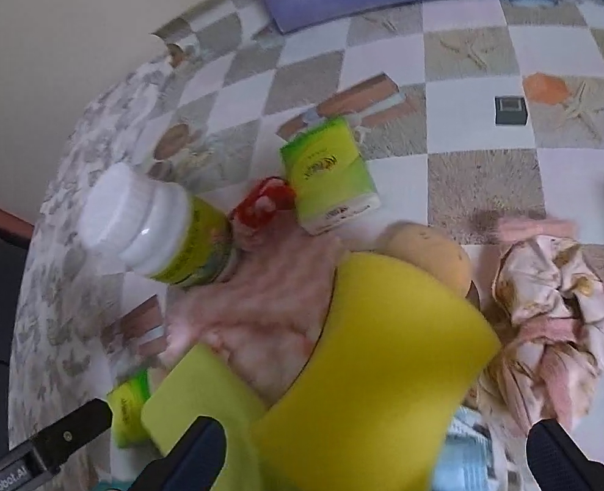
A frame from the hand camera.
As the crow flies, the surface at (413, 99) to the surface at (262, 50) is 0.192 meters.
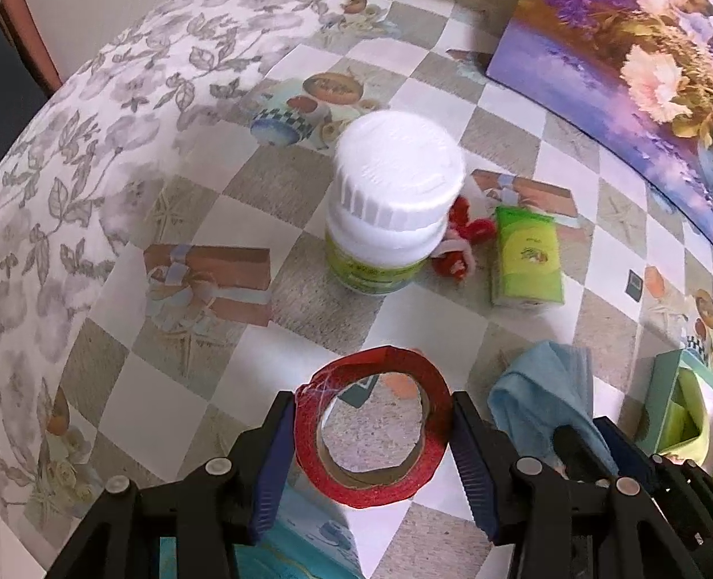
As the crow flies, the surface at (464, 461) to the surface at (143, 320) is 0.206 meters.
